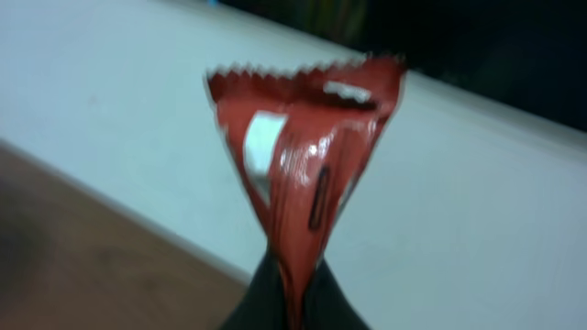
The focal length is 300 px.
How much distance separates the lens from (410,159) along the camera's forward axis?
36.1 cm

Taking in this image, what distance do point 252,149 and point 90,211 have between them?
0.58 metres

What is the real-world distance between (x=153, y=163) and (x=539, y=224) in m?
0.54

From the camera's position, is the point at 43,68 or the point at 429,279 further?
the point at 43,68

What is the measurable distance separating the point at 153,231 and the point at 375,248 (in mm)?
380

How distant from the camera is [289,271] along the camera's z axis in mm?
71

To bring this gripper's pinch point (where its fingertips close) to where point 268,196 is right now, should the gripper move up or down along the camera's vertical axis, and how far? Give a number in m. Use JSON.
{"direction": "up", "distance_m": 0.027}

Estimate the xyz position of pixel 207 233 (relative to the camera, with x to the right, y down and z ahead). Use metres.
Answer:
(-0.139, 0.116, 0.496)

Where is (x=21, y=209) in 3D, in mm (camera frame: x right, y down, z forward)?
(-445, 76, 487)

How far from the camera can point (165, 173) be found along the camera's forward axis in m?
0.49

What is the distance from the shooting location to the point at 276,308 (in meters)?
0.06

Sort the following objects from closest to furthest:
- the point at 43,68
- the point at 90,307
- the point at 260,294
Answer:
1. the point at 260,294
2. the point at 90,307
3. the point at 43,68

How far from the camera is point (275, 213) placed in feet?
0.24

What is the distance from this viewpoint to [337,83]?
0.277 ft

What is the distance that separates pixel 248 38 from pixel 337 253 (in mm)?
320

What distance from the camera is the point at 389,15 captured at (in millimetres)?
360

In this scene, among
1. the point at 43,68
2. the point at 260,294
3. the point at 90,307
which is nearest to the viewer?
the point at 260,294

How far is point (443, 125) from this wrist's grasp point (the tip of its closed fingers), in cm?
31.2

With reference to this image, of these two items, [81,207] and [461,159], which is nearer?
[461,159]

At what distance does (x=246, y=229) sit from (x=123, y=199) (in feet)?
0.83

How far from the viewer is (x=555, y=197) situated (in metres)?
0.32

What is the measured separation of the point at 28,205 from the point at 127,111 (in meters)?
0.24

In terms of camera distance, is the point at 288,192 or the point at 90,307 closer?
the point at 288,192

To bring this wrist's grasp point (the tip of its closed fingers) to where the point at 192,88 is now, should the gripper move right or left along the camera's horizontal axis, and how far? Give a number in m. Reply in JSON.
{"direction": "left", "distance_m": 0.145}

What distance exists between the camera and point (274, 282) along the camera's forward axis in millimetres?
69

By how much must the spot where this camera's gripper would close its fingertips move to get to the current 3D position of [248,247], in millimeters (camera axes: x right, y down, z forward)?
(-68, 98, 381)

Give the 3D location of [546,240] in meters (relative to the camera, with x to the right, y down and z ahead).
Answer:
(0.290, 0.087, 0.334)
